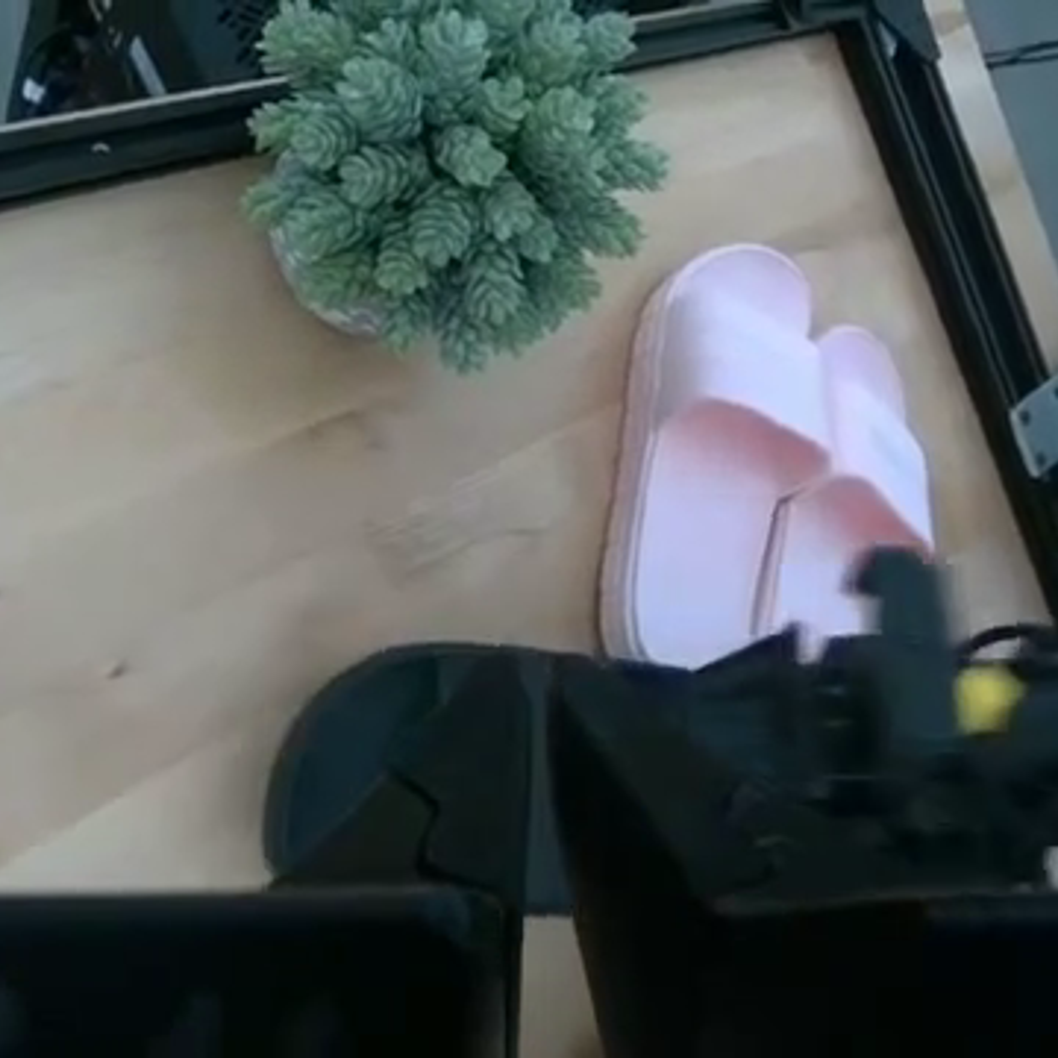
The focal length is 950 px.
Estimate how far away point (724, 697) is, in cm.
30.7
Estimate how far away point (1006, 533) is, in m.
0.67
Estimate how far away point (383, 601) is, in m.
0.40
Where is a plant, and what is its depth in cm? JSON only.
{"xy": [456, 151], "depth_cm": 29.5}
